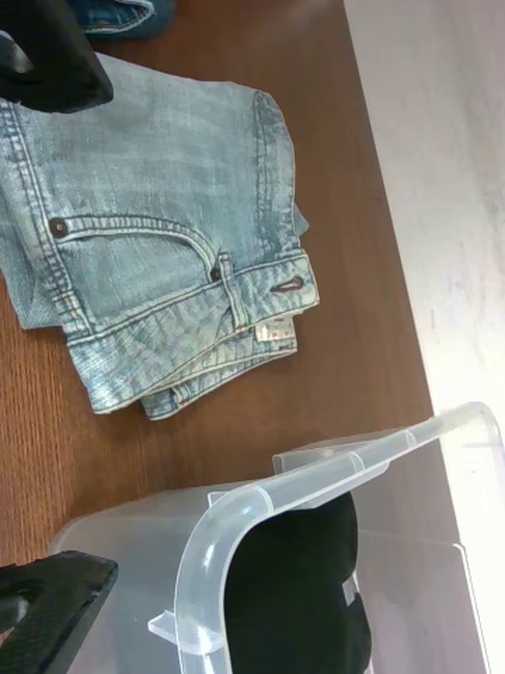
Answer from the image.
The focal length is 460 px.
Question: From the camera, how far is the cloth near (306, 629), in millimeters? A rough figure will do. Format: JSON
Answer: {"estimate_mm": 232}

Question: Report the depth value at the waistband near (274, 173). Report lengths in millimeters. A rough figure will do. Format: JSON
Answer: {"estimate_mm": 337}

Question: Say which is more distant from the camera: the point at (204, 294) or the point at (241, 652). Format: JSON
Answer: {"estimate": "point at (204, 294)"}

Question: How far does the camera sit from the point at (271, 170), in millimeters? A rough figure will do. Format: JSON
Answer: {"estimate_mm": 336}

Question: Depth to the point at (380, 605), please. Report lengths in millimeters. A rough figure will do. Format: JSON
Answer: {"estimate_mm": 360}

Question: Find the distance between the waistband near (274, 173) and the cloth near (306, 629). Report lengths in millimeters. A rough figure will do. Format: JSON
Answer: {"estimate_mm": 291}

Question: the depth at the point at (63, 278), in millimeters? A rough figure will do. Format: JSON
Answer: {"estimate_mm": 214}

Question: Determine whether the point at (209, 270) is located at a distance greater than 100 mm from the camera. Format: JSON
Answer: {"estimate": true}

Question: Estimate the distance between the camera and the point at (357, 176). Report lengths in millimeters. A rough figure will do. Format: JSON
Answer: {"estimate_mm": 564}

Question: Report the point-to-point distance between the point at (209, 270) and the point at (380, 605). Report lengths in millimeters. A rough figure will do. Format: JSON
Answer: {"estimate_mm": 294}

